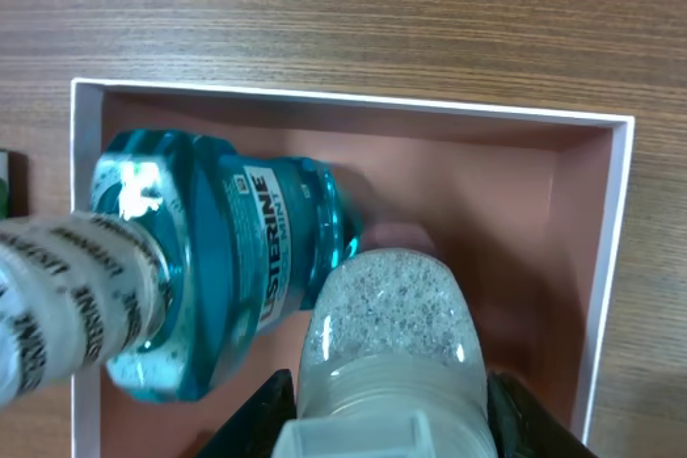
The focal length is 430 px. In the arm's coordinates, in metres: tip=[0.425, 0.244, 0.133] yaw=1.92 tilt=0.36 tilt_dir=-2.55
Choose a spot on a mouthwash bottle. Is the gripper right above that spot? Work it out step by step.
Mouthwash bottle: at (224, 264)
Spot straight below the gripper: (401, 391)
Gap right in the image ≈ -0.048 m
Gap up in the image ≈ 0.025 m
Image right, in the arm's axes = (cos(yaw), sin(yaw)) = (cos(1.92), sin(1.92)) = (-0.342, 0.940)
Image up, in the arm's axes = (-sin(yaw), cos(yaw)) = (-0.940, -0.342)
Move = gap right × image right + gap up × image up = -0.048 × (-0.342, 0.940) + 0.025 × (-0.940, -0.342) = (-0.007, -0.054) m
New position = tip + move = (0.425, 0.244) + (-0.007, -0.054) = (0.418, 0.190) m
Distance to move = √((-0.007)² + (-0.054)²) = 0.054 m
Lined up (within 0.02 m)? 0.054 ≥ 0.02, so no
